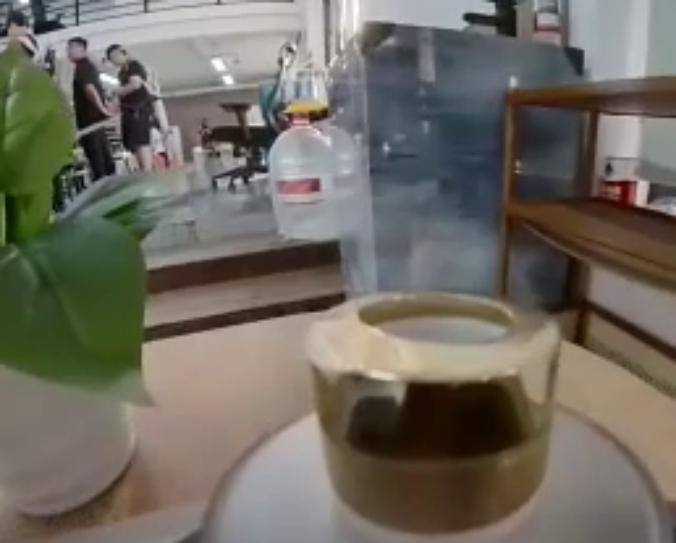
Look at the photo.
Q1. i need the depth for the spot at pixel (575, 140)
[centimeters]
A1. About 81 cm.

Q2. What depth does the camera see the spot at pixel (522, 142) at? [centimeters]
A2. About 79 cm.

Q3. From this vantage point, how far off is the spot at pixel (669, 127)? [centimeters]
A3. About 73 cm.

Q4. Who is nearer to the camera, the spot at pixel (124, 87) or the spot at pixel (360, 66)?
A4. The spot at pixel (360, 66).

